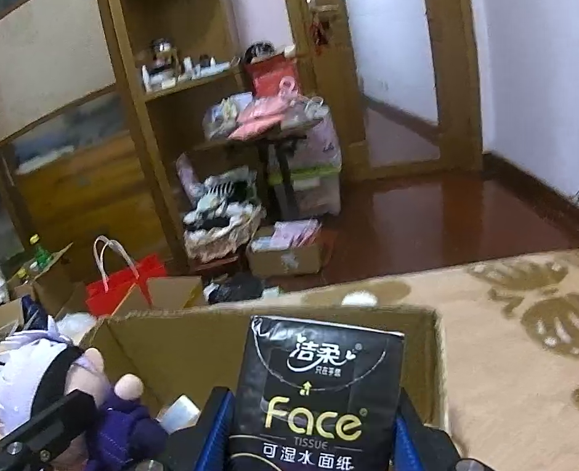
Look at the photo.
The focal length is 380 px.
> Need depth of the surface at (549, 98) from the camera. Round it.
Depth: 123 centimetres.
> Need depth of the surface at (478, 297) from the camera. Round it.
Depth: 34 centimetres.
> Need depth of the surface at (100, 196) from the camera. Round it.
Depth: 136 centimetres.
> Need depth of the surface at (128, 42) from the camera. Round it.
Depth: 106 centimetres.
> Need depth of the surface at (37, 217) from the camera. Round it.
Depth: 137 centimetres.
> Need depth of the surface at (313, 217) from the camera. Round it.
Depth: 162 centimetres.
